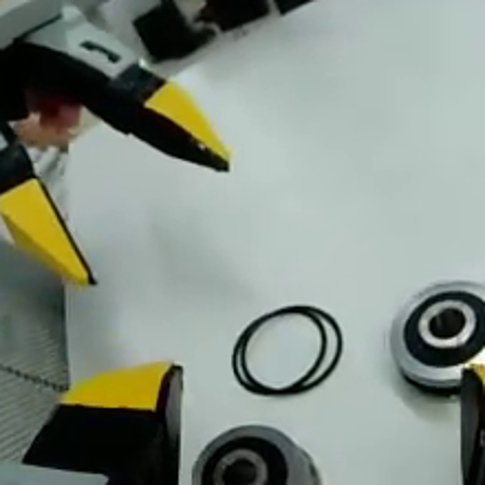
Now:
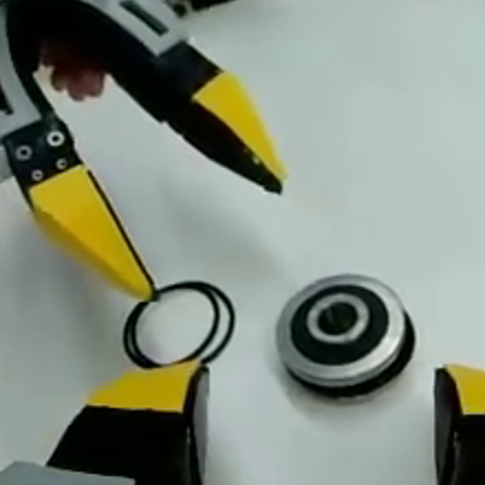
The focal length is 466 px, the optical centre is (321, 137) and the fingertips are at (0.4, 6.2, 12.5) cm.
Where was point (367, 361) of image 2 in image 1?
[477, 360]
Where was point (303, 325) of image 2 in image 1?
[415, 333]
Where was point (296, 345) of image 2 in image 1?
[411, 352]
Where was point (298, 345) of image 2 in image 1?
[413, 351]
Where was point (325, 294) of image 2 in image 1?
[432, 302]
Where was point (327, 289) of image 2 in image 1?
[434, 297]
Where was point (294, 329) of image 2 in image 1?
[407, 338]
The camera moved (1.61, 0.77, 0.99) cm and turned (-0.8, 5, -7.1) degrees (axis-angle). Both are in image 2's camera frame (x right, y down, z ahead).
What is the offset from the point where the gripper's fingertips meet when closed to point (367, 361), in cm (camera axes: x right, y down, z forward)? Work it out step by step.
In image 1: (477, 360)
Lens distortion: too large to triangulate
Depth by eye ≈ 12.4 cm
Right of the camera ≈ 1.4 cm
Down from the camera ≈ 6.5 cm
From the fingertips = (right, down, depth) - fingertips = (1.4, 6.5, 12.4) - (0.4, 6.2, 12.5) = (1.0, 0.3, -0.1) cm
Between the fingers? yes
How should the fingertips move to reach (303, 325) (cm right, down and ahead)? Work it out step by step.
In image 1: (415, 333)
Lens distortion: too large to triangulate
Depth by eye ≈ 13.9 cm
Right of the camera ≈ -0.6 cm
Down from the camera ≈ 5.9 cm
From the fingertips = (right, down, depth) - fingertips = (-0.6, 5.9, 13.9) - (0.4, 6.2, 12.5) = (-1.0, -0.3, 1.4) cm
Between the fingers? maybe
